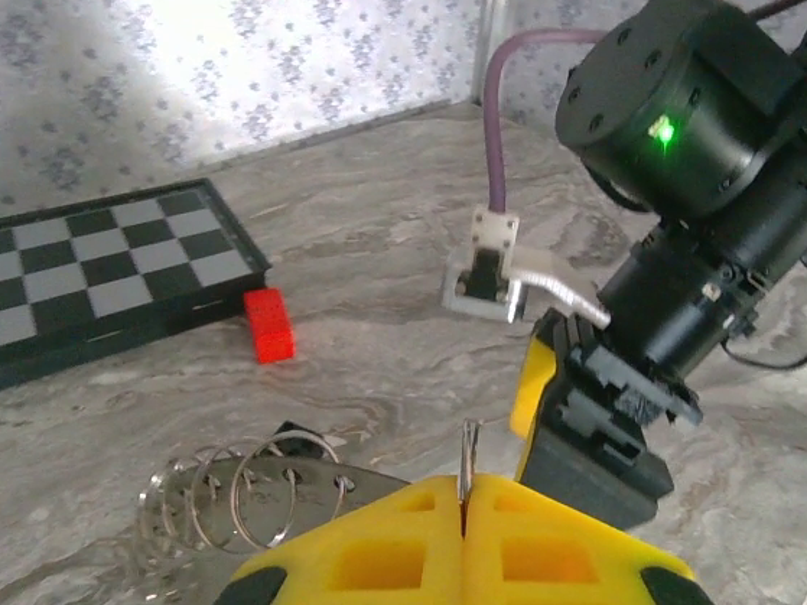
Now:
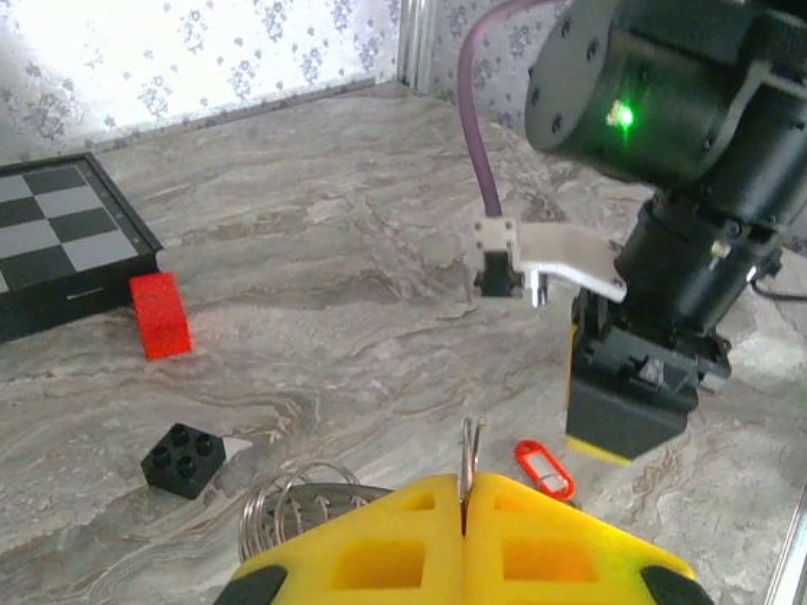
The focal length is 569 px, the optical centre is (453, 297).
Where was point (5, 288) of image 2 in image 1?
[149, 299]
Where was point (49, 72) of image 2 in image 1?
[174, 106]
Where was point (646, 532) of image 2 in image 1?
[689, 542]
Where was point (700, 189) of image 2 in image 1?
moved
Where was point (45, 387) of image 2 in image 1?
[178, 383]
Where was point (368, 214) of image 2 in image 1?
[444, 235]
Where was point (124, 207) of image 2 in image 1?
[238, 228]
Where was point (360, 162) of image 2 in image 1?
[437, 184]
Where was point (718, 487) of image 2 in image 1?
[762, 506]
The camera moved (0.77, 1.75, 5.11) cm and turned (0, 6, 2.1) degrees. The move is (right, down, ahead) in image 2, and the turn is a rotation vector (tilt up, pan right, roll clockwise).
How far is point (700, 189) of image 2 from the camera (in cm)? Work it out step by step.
Same point in image 1: it moved, so can't triangulate
Estimated depth ≈ 22.4 cm
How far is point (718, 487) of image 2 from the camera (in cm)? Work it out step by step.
Same point in image 1: (762, 506)
Lens distortion: small
Corrected for the turn = (762, 506) rotated by (0, -6, -2.1) degrees = (696, 486)
Parallax in x = 696 - 718 = -22 px
Pixels from centre = 696 - 453 = 243 px
Depth = (focal length × move right - pixels from centre × move ahead) / parallax = (569 × 0.77 - 243 × 5.11) / (-22) = (438.13 - 1241.73) / (-22) = -803.6 / (-22) = 36.5 cm
